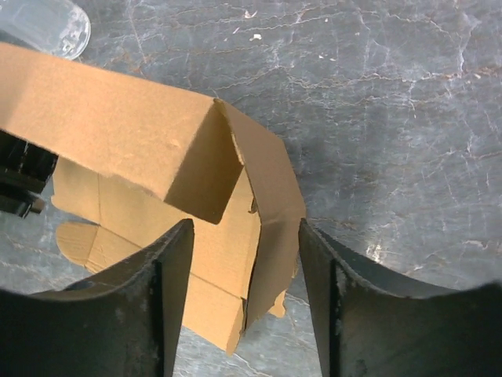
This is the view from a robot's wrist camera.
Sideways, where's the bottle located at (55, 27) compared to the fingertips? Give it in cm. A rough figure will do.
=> 19 centimetres to the left
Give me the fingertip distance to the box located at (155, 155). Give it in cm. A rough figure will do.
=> 5 centimetres
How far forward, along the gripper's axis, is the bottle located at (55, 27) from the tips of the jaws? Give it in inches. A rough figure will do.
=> 10 inches
